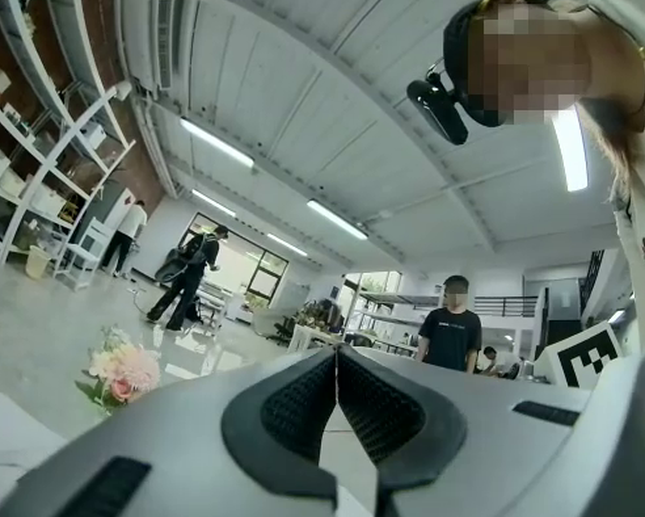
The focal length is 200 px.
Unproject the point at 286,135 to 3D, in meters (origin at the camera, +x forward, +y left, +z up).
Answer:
(2.388, 0.517, 1.672)

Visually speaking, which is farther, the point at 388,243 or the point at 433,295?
the point at 388,243

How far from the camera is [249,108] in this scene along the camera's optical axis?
6.884ft

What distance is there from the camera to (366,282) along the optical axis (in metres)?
5.671

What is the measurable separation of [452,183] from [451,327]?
1.628 meters

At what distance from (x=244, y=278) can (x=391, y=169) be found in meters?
4.755

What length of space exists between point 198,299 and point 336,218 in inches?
127.20

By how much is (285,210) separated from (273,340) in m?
3.505

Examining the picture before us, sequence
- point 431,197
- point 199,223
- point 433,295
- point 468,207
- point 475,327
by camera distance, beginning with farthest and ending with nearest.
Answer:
point 199,223, point 433,295, point 431,197, point 468,207, point 475,327

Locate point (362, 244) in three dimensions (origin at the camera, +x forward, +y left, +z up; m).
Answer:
(4.556, -0.945, 0.324)

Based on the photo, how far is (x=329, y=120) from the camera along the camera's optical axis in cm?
195.6

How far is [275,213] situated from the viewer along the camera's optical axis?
470.5cm

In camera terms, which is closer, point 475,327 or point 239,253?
point 475,327

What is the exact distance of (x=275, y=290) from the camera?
5649mm

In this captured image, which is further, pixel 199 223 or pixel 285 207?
pixel 199 223

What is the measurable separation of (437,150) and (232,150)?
2637mm

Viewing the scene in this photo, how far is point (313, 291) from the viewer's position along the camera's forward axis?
18.829 feet

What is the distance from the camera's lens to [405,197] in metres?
2.640

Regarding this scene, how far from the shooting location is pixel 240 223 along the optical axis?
5374mm

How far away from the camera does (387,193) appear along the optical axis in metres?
2.728

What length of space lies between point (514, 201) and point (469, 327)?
6.075 feet

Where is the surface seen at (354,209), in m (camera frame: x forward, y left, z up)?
(3.424, -0.576, 0.889)

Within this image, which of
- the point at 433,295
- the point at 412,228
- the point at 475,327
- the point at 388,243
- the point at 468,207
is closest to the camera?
the point at 475,327
